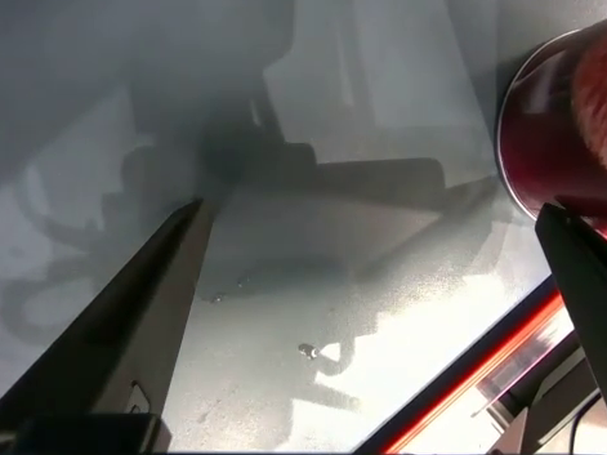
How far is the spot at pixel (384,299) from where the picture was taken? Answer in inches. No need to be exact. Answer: Maybe 6 in.
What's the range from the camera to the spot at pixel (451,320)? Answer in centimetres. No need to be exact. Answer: I'd estimate 15 cm.
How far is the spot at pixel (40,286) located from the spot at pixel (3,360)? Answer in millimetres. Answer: About 27 mm apart.
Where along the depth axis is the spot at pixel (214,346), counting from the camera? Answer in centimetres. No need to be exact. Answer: I'd say 14 cm.
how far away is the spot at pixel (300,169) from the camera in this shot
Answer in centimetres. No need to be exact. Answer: It's roughly 14 cm from the lens.
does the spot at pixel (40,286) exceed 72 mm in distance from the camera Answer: yes
